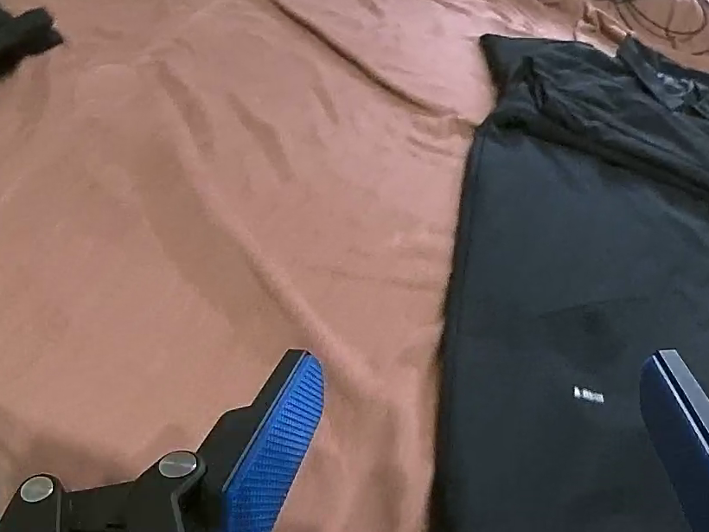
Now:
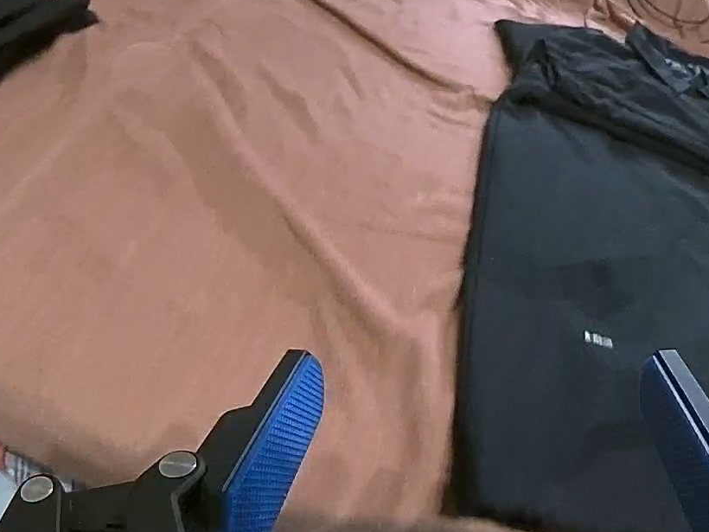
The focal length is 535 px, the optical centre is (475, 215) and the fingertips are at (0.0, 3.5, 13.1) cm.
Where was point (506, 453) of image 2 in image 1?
[489, 526]
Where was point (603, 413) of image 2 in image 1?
[592, 480]
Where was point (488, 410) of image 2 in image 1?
[470, 480]
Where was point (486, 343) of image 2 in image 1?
[468, 405]
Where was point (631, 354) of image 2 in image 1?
[624, 406]
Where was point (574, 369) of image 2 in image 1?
[562, 431]
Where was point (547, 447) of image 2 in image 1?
[533, 518]
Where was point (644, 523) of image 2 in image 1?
out of view
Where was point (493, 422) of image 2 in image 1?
[475, 493]
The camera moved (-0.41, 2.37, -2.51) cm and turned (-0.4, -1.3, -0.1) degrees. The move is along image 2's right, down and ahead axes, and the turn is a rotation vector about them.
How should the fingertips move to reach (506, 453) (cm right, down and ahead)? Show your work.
In image 1: (489, 526)
Lens distortion: too large to triangulate
Estimated depth ≈ 22.7 cm
Right of the camera ≈ 1.4 cm
Down from the camera ≈ 10.9 cm
From the fingertips = (right, down, depth) - fingertips = (1.4, 10.9, 22.7) - (0.0, 3.5, 13.1) = (1.4, 7.4, 9.6) cm
If I closed now, would that point be between the fingertips? no
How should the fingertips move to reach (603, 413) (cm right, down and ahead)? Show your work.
In image 1: (592, 480)
Lens distortion: too large to triangulate
Estimated depth ≈ 26.5 cm
Right of the camera ≈ 6.8 cm
Down from the camera ≈ 10.5 cm
From the fingertips = (right, down, depth) - fingertips = (6.8, 10.5, 26.5) - (0.0, 3.5, 13.1) = (6.8, 7.0, 13.4) cm
If I closed now, would that point be between the fingertips? no
